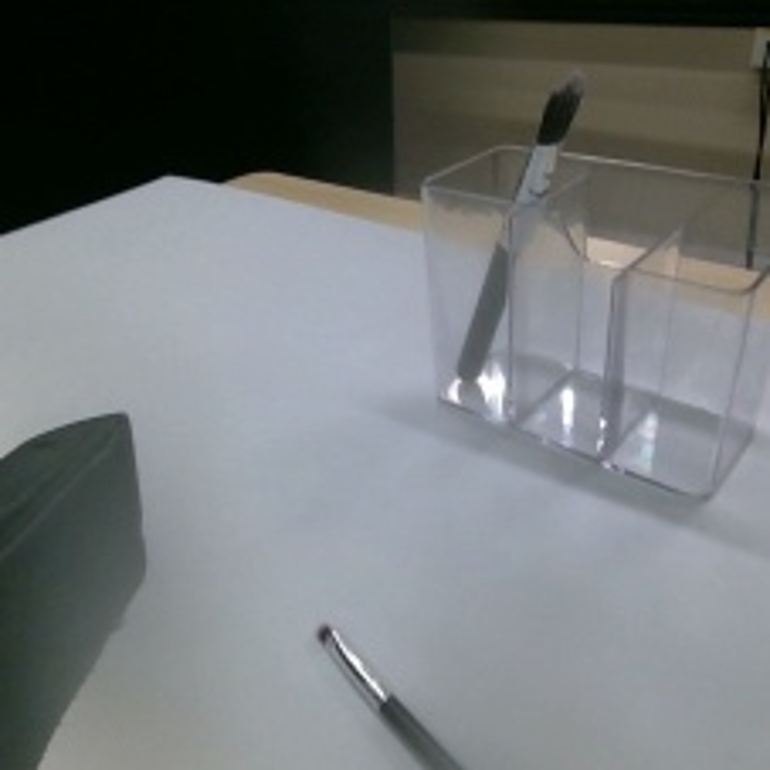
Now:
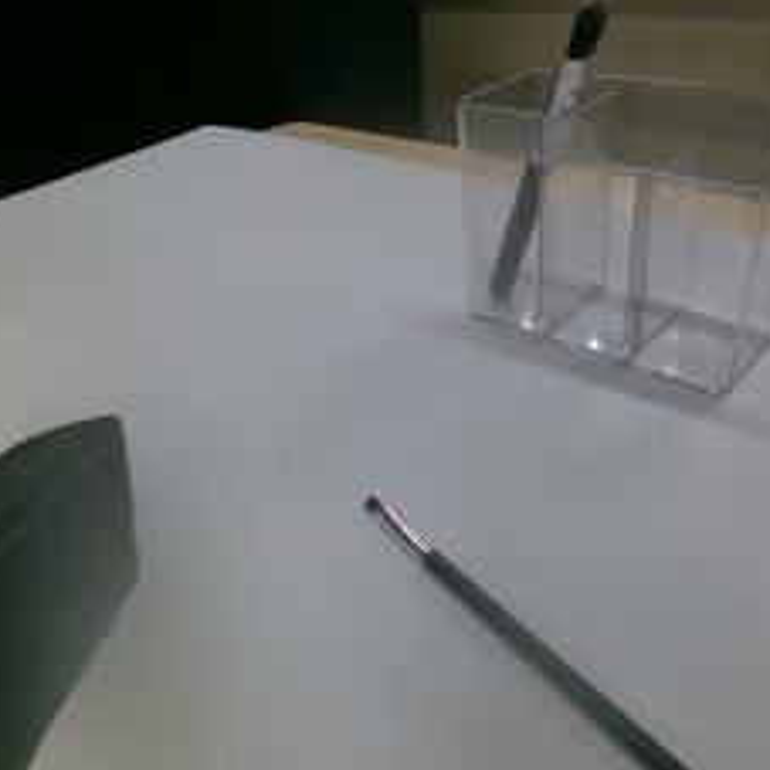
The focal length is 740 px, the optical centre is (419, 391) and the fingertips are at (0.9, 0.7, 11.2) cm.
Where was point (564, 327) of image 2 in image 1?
[535, 418]
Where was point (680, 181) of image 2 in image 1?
[657, 275]
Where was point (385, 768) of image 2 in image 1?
out of view
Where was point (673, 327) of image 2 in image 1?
[650, 416]
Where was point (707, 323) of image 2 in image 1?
[686, 414]
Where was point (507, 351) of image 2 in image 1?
[474, 443]
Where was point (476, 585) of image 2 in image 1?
[438, 739]
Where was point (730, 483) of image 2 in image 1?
[715, 607]
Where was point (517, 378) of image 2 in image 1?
[483, 476]
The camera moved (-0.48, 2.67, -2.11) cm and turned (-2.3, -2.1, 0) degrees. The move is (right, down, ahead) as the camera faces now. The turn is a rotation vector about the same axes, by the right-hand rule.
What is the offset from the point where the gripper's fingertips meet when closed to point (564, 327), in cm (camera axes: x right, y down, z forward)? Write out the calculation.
Match in image 1: (535, 418)
Lens distortion: small
Without the rotation = (535, 418) rotated by (2.3, 2.1, 0) degrees = (563, 388)
Parallax in y = 388 - 327 = 61 px
Pixels from centre = 388 - 391 = -3 px
Depth = (focal length × move down - pixels from centre × move ahead) / parallax = (740 × 2.67 - (-3) × (-2.11)) / 61 = (1975.8 - 6.33) / 61 = 1969.47 / 61 = 32.3 cm
Right of the camera = (x - centre x) × depth / focal length = (564 - 419) × 32.3 / 740 = 6.3 cm
Down from the camera = (y - centre y) × depth / focal length = (327 - 391) × 32.3 / 740 = -2.8 cm
Offset = (right, down, depth) - fingertips = (6.3, -2.8, 32.3) - (0.9, 0.7, 11.2) = (5.4, -3.5, 21.1) cm
If I closed now, would that point be between the fingertips? no
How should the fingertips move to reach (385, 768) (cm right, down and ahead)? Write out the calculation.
Match in image 1: out of view, so can't triangulate
Estimated depth ≈ 18.2 cm
Right of the camera = (x - centre x) × depth / focal length = (385 - 419) × 18.2 / 740 = -0.8 cm
Down from the camera = (y - centre y) × depth / focal length = (768 - 391) × 18.2 / 740 = 9.3 cm
Offset = (right, down, depth) - fingertips = (-0.8, 9.3, 18.2) - (0.9, 0.7, 11.2) = (-1.7, 8.6, 7.0) cm
If I closed now, would that point be between the fingertips? no
